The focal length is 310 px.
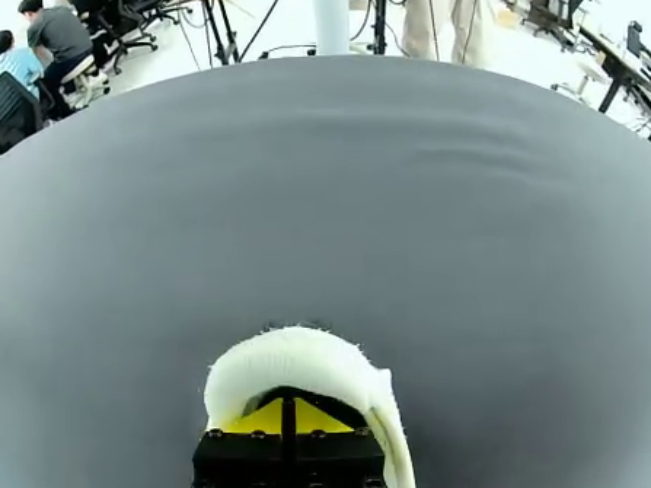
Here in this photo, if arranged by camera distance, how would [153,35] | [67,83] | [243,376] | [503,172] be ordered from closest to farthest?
[243,376] < [503,172] < [67,83] < [153,35]

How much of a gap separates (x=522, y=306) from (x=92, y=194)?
0.405 m

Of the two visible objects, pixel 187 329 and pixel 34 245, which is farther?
pixel 34 245

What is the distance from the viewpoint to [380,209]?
8.92 inches

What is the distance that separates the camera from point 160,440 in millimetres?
150

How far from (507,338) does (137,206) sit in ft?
1.040

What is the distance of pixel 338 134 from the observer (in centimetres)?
26.5

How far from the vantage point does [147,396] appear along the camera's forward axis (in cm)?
16.4

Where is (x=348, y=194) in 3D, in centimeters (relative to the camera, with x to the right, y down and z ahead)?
(1.8, -3.8, 23.3)

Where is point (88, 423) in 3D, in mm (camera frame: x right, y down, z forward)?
(-177, 131, 150)

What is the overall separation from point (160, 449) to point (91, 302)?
0.135 metres

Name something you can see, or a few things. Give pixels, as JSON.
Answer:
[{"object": "shoe", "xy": [308, 357]}]

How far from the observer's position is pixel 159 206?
0.780ft

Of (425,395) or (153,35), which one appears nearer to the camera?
(425,395)

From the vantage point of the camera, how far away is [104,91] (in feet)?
6.074

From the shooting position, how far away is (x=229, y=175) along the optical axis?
0.814ft

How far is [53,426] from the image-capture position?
144 mm

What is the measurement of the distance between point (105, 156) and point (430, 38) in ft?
3.867
